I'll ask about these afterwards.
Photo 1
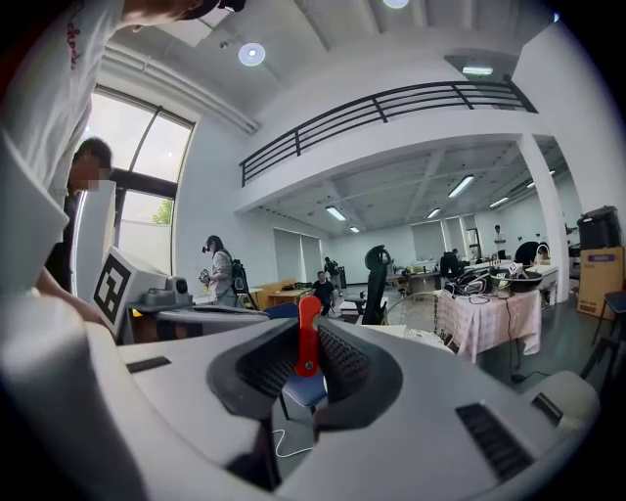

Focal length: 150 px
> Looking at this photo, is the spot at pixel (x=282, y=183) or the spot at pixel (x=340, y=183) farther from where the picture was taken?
spot at pixel (x=340, y=183)
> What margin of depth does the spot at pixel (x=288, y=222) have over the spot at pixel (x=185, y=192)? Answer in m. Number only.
2.72
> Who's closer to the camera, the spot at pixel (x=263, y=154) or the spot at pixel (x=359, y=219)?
spot at pixel (x=263, y=154)
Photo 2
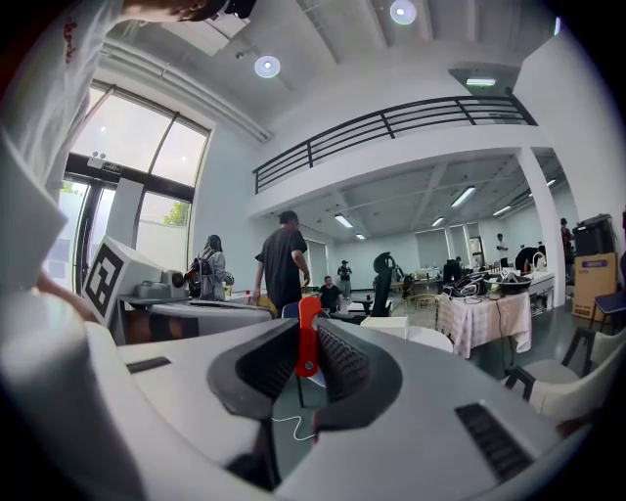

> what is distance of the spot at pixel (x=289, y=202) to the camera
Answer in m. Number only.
2.77
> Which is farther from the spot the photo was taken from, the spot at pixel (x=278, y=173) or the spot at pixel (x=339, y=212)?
spot at pixel (x=339, y=212)
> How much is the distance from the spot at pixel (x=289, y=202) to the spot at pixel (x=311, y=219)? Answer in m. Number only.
1.92
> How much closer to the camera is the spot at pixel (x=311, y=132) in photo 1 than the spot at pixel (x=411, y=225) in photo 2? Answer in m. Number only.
2.89
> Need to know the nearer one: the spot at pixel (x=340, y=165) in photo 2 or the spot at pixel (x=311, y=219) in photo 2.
spot at pixel (x=340, y=165) in photo 2
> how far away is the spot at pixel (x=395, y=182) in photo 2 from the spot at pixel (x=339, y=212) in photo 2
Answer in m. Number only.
1.58
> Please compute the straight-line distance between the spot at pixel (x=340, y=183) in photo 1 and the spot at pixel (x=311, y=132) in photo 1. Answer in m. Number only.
1.16
